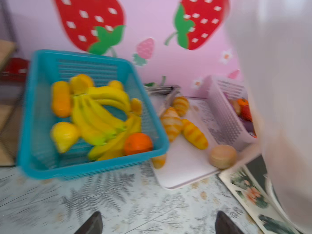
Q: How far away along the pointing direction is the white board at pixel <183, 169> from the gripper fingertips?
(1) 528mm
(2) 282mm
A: 2
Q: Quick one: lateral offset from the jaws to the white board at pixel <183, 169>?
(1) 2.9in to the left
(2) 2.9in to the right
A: 2
